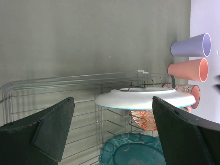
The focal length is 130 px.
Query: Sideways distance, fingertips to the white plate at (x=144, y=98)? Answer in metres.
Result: Right: 0.050 m
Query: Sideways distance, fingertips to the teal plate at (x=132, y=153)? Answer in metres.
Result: Right: 0.054 m
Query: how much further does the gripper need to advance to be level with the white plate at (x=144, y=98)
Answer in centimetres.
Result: Around 3.7 cm
